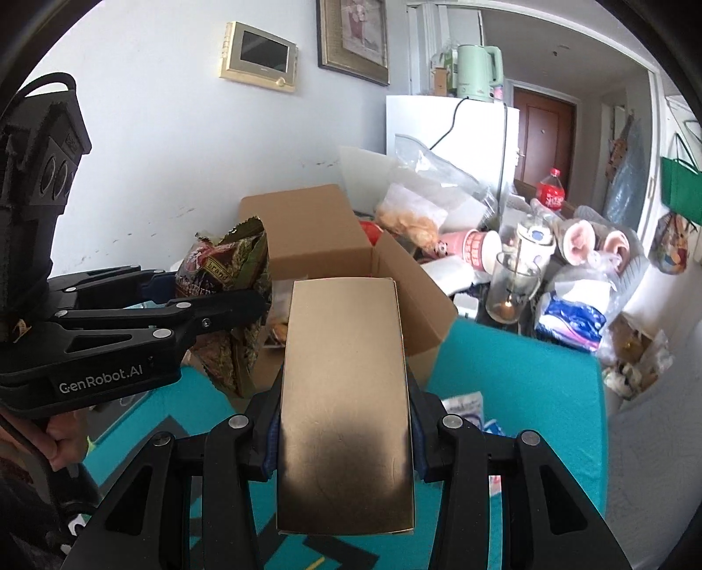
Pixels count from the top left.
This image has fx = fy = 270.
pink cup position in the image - (474, 248)
